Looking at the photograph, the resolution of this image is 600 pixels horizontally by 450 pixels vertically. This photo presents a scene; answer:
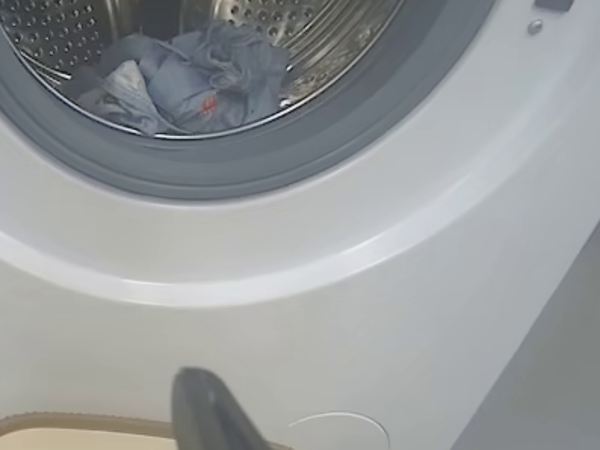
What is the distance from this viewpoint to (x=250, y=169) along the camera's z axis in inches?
19.56

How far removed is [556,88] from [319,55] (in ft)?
0.487

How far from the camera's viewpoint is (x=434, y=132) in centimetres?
51.5

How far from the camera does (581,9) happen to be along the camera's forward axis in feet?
1.612

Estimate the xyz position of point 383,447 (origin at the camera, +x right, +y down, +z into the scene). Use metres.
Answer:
(0.064, 0.182, 0.644)

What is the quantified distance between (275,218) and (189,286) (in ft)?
0.248

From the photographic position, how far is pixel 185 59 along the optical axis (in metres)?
0.570

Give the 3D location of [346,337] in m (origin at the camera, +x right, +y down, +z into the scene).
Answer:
(0.031, 0.082, 0.569)

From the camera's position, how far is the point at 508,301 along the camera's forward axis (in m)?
0.581

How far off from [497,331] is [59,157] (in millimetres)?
337

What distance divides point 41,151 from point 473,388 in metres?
0.374

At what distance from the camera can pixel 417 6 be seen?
49.0 centimetres

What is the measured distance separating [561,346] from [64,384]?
0.735 meters

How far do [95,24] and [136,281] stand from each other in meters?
0.306

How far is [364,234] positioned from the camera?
0.542m

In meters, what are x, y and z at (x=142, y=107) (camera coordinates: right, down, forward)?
(-0.111, -0.086, 0.544)

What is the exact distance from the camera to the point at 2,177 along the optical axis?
44.8 cm

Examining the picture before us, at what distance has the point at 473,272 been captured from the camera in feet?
1.837
